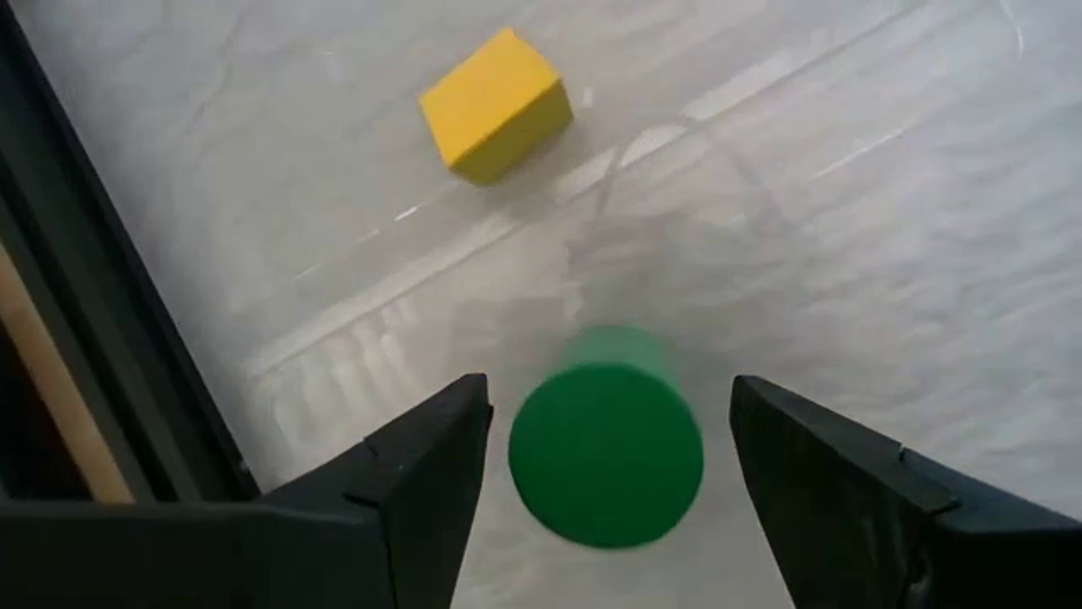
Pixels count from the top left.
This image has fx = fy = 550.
- Estimate the green cylinder's real width, not how big it looks in the image. Give it in cm. No need to be exact.
- 3cm
- How wide does the yellow cube measure in cm? No need to be exact.
- 3cm
- Please compare the green cylinder and the yellow cube and say which is nearer to the camera.
- the green cylinder
